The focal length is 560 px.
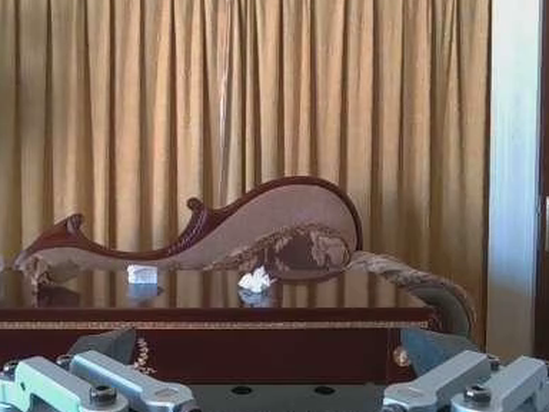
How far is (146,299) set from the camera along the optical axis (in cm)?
114.0

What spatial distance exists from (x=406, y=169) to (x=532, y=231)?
96.1 centimetres

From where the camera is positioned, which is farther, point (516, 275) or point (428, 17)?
point (428, 17)

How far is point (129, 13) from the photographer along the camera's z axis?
10.236ft

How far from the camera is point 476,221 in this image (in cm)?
338.9

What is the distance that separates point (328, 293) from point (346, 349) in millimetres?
155

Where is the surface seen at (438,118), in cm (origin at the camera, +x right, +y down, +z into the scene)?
(97.4, -52.6, 340.0)

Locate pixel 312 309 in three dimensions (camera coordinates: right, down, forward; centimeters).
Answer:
(7.4, 20.4, 111.1)

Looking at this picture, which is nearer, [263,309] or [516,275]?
[263,309]

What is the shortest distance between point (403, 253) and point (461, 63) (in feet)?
3.883

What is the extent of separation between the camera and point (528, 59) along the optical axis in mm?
2619

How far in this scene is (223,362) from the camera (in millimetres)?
1093

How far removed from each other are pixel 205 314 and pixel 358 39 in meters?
2.596

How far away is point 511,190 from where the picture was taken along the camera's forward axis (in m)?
2.766

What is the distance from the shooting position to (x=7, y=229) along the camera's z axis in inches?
122.52

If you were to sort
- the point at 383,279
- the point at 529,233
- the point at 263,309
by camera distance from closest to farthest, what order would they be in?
the point at 263,309 → the point at 383,279 → the point at 529,233

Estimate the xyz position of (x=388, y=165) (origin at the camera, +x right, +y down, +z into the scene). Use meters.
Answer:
(0.668, -0.242, 3.350)

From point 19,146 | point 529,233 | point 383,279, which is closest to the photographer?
point 383,279

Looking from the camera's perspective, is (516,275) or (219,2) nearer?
(516,275)

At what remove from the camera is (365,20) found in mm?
3310

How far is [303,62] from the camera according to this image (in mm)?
3283

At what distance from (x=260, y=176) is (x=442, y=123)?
3.716ft

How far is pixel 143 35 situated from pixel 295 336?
8.274ft
